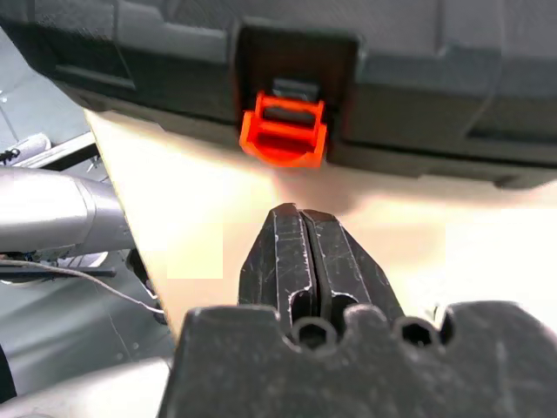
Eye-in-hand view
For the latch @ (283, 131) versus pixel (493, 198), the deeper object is pixel (493, 198).
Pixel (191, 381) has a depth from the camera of 4.2 centimetres.
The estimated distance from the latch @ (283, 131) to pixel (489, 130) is 6.5 centimetres.
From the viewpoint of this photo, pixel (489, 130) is 10.7 centimetres away.
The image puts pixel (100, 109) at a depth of 16.9 centimetres.
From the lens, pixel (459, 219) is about 14.8 centimetres away.
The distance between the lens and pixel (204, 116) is 13.6 centimetres.
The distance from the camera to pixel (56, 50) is 13.2 centimetres.
